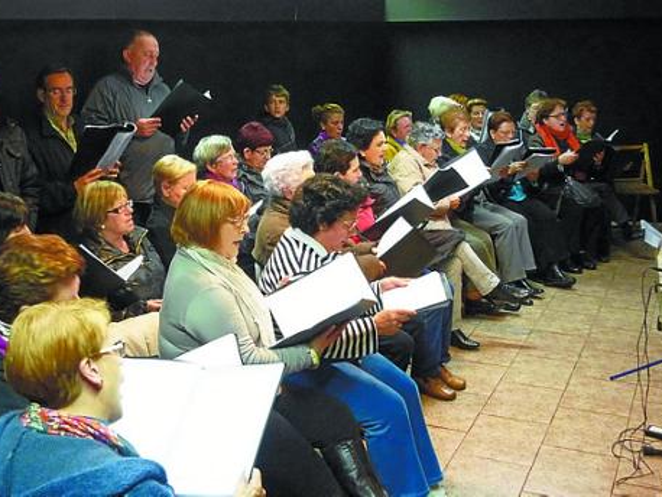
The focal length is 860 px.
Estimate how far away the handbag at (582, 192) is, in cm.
691.4
